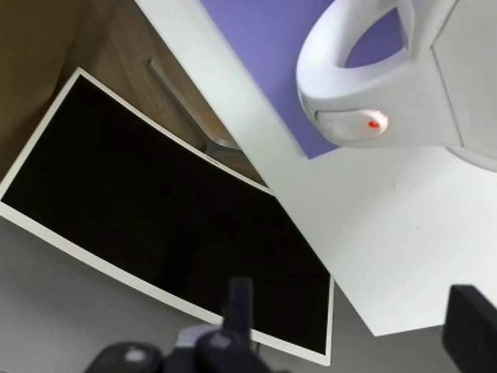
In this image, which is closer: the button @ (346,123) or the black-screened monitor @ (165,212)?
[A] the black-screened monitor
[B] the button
B
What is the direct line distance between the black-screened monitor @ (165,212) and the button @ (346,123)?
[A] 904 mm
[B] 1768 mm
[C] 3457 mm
A
